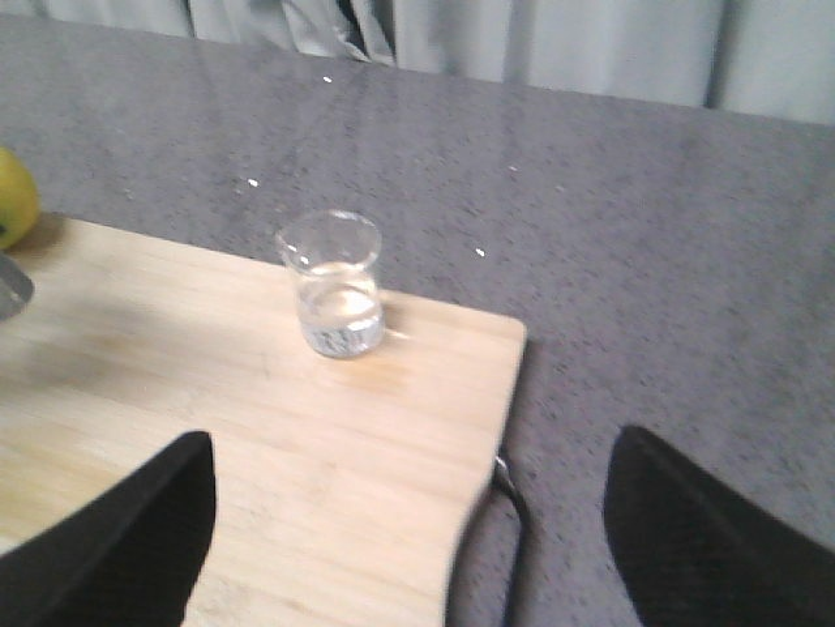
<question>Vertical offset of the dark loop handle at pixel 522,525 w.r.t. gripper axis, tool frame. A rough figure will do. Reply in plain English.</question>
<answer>Nudge it 11 cm down.</answer>
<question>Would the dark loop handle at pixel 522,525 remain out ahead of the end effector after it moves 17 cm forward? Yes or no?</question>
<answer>No</answer>
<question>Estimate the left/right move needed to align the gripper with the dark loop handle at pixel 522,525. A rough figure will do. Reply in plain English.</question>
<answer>Something like 4 cm right.</answer>
